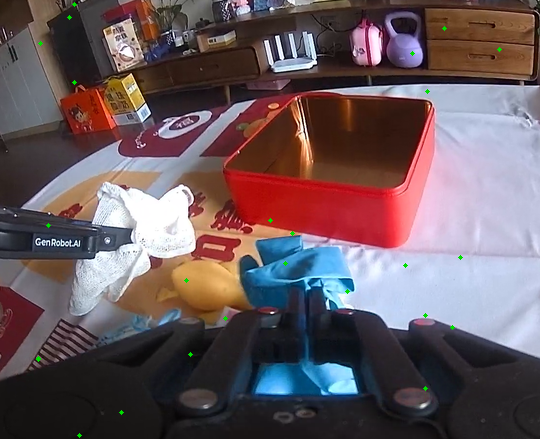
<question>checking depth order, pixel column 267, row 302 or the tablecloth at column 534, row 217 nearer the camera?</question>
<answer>pixel column 267, row 302</answer>
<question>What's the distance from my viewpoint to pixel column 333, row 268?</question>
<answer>approx. 15.2cm</answer>
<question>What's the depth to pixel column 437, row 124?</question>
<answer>approx. 44.1cm</answer>
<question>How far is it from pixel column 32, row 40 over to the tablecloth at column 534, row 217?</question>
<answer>approx. 322.7cm</answer>
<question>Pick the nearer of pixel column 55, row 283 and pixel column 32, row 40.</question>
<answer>pixel column 55, row 283</answer>
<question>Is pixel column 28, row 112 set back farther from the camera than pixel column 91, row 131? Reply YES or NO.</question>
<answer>YES</answer>
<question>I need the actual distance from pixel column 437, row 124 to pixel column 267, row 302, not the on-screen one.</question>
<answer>approx. 40.4cm</answer>
